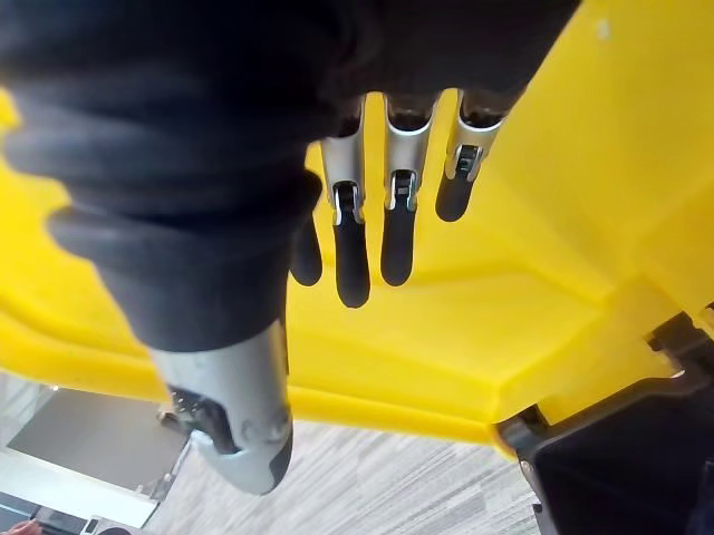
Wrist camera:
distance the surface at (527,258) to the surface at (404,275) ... 12 centimetres
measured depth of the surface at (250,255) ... 6 centimetres
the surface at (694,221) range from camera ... 22 centimetres
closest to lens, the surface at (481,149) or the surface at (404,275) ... the surface at (481,149)
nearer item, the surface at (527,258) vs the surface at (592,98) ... the surface at (592,98)
